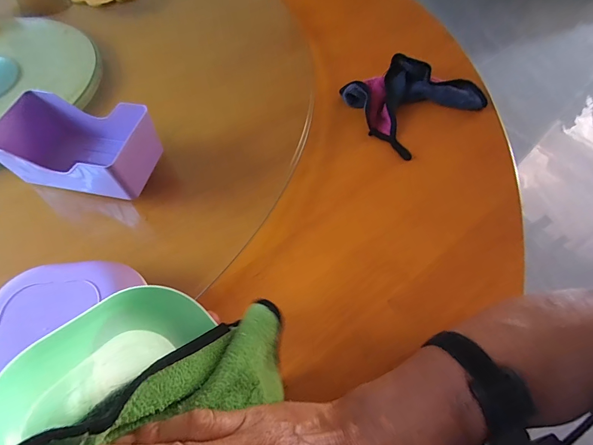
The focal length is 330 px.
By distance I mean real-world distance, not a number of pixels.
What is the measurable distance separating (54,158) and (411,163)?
1.402ft

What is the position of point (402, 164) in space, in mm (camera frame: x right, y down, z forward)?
(136, -74, 422)

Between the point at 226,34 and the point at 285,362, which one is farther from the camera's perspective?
the point at 226,34

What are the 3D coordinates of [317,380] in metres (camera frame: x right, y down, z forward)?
(0.019, 0.146, 0.303)

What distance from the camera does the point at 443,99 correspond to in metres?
0.478

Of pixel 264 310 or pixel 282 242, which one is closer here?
pixel 264 310

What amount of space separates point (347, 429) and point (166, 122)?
1.392ft

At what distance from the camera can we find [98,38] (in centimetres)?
53.1

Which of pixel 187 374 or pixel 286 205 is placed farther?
pixel 286 205

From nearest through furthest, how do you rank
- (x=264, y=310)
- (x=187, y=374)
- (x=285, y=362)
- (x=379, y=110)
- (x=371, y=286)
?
(x=187, y=374) < (x=264, y=310) < (x=285, y=362) < (x=371, y=286) < (x=379, y=110)

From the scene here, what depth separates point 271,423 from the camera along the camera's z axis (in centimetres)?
18.9

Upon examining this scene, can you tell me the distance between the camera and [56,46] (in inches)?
20.50

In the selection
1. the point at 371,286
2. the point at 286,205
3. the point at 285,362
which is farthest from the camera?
the point at 286,205

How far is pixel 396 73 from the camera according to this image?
473 mm

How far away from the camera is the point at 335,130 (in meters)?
0.457

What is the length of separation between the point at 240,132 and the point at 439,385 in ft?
1.237

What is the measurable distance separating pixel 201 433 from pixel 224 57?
483 millimetres

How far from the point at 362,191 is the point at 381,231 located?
58mm

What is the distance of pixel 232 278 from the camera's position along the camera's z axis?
1.154 feet

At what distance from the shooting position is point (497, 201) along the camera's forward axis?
385 millimetres

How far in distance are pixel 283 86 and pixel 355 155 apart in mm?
152

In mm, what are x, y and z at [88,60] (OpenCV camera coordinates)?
(-317, -246, 500)

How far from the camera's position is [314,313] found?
33.6cm
